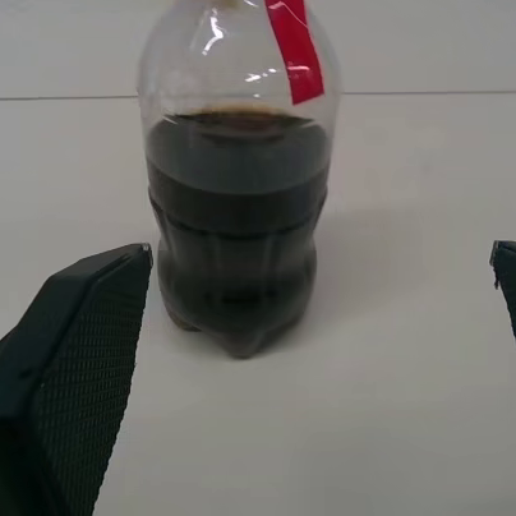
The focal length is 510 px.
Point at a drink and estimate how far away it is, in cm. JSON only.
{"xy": [216, 196], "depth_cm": 15.2}
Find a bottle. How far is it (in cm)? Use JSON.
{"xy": [242, 234], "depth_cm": 16.1}
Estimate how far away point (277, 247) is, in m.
0.170
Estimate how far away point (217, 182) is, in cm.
14.9
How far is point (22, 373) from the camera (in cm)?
6.0
